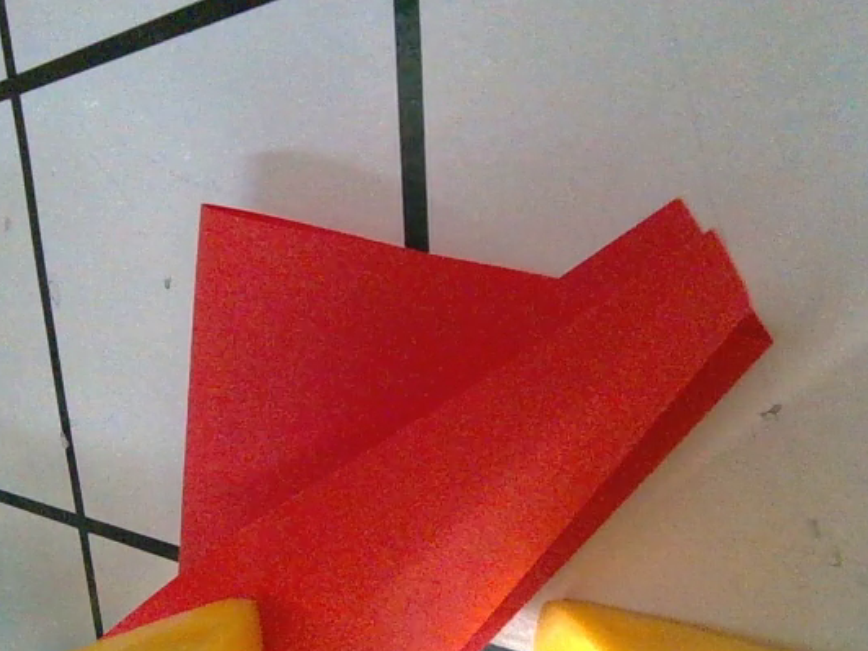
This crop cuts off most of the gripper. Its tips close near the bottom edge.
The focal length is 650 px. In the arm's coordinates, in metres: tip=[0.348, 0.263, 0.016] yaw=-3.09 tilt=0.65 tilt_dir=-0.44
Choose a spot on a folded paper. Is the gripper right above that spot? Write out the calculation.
Folded paper: at (439, 467)
Going straight down, the gripper lands at: (403, 629)
Error right in the picture ≈ 0.008 m
Error up in the picture ≈ 0.027 m
Picture right, in the arm's axes = (cos(yaw), sin(yaw)) = (cos(-3.09), sin(-3.09)) = (-0.999, -0.052)
Picture up, in the arm's axes = (-sin(yaw), cos(yaw)) = (0.052, -0.999)
Move = error right × picture right + error up × picture up = 0.008 × (-0.999, -0.052) + 0.027 × (0.052, -0.999) = (-0.007, -0.027) m
New position = tip + move = (0.348, 0.263) + (-0.007, -0.027) = (0.341, 0.236) m
Length of the move = √((-0.007)² + (-0.027)²) = 0.028 m
Lined up (within 0.02 m)? 0.028 ≥ 0.02, so no
